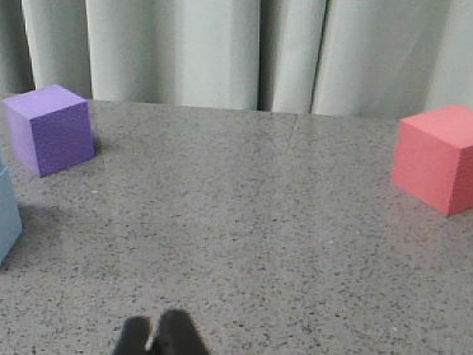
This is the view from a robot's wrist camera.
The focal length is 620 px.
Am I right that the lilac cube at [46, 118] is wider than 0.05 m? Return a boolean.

True

